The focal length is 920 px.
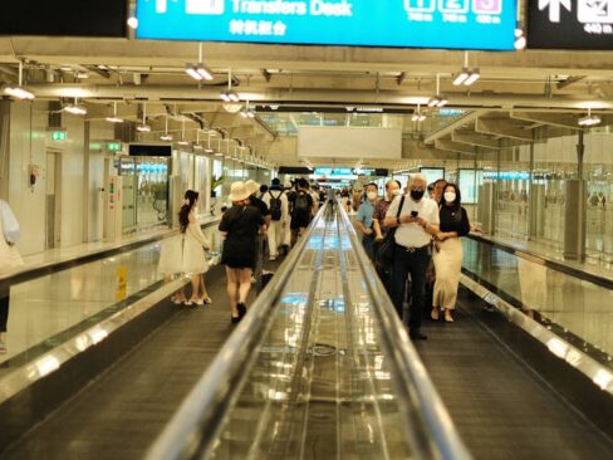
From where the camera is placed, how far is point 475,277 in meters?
13.6

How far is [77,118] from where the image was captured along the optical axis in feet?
81.5

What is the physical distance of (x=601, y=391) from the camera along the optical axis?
661 centimetres

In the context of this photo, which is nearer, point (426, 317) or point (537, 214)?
point (426, 317)

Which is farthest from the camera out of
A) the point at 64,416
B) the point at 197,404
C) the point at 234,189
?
the point at 234,189

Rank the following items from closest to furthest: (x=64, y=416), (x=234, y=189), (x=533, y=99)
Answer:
(x=64, y=416) → (x=234, y=189) → (x=533, y=99)

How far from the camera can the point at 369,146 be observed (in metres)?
30.4

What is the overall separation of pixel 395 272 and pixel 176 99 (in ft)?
32.7

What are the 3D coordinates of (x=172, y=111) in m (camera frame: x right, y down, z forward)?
(-3.44, -3.05, 23.85)

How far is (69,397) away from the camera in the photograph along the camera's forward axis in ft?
23.8

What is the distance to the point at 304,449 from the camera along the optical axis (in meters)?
5.96

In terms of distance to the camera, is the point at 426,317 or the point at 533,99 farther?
the point at 533,99

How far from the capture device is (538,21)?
906 centimetres

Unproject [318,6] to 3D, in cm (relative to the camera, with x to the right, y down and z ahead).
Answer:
(12, -217, 899)

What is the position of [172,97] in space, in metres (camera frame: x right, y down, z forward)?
(-2.52, -2.49, 17.46)

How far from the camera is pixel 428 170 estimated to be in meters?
48.3

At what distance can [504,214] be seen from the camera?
33633mm

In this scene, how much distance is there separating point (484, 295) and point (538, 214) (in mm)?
17927

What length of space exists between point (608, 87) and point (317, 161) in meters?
24.7

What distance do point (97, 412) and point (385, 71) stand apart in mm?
6910

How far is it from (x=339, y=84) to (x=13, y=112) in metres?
7.00

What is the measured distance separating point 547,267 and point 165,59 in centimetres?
558
